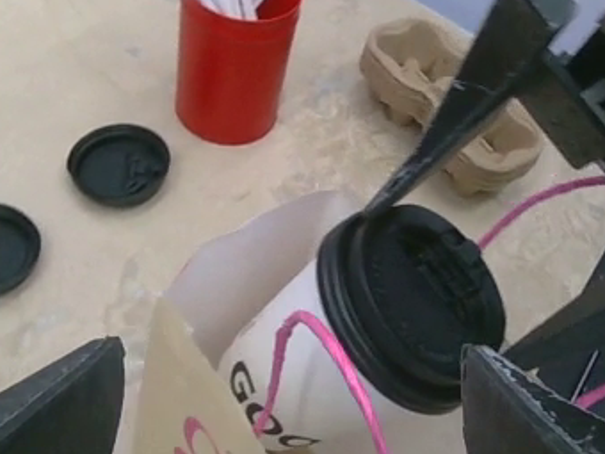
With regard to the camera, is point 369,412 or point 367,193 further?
point 367,193

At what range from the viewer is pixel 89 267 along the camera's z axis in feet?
1.943

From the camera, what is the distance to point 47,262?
0.587 meters

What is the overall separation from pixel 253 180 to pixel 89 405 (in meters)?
0.561

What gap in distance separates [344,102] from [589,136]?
54.5 centimetres

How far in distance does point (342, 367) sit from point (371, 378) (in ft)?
0.040

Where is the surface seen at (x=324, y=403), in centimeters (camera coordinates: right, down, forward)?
(0.9, 7.3, 28.8)

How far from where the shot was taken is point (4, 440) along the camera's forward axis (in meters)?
0.091

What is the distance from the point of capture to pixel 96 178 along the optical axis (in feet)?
2.098

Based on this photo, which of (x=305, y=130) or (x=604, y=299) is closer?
(x=604, y=299)

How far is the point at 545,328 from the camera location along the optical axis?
25.9 cm

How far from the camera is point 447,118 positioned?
0.241 m

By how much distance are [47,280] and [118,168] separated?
0.128m

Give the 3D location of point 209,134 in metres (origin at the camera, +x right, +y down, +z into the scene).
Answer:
(-0.092, -0.091, 0.693)

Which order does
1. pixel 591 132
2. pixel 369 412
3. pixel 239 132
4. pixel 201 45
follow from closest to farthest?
pixel 591 132
pixel 369 412
pixel 201 45
pixel 239 132

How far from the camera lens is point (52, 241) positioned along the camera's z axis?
23.63 inches

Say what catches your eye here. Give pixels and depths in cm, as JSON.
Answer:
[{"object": "coffee", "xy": [408, 307], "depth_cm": 26.3}]

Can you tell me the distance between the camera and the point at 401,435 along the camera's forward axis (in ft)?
1.812
